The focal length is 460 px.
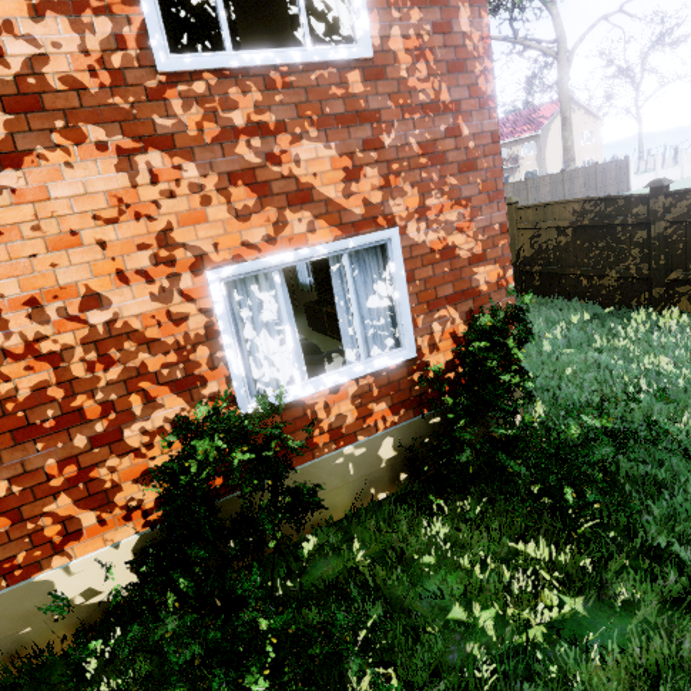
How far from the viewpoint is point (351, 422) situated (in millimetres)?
4841

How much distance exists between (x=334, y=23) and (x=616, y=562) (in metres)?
5.28

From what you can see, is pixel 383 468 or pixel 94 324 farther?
pixel 383 468

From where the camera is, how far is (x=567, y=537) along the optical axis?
4.30m

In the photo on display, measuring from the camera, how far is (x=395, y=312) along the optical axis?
198 inches

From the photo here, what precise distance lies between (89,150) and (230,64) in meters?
1.35

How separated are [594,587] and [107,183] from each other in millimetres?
4786

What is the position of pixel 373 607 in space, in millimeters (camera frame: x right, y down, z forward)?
(191, 1933, 3579)

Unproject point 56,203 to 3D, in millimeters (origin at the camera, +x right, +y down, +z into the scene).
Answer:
(-2183, -1074, 3178)

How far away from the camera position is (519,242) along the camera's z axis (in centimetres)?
1123

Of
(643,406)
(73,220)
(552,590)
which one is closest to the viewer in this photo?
(73,220)

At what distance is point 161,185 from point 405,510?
3898 millimetres

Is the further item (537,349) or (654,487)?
(537,349)

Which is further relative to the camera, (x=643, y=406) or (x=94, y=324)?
(x=643, y=406)

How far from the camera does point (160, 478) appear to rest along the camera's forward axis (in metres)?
3.24

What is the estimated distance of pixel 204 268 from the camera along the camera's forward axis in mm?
3806

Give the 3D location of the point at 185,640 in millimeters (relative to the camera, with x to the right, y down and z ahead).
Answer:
(-957, 1738, 2760)

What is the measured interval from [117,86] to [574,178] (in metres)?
34.5

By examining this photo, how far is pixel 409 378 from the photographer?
5101 millimetres

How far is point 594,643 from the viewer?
3455 mm

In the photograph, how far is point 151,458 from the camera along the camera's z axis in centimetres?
391

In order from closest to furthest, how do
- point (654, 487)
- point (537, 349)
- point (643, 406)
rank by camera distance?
point (654, 487) → point (643, 406) → point (537, 349)

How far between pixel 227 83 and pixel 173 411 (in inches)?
112
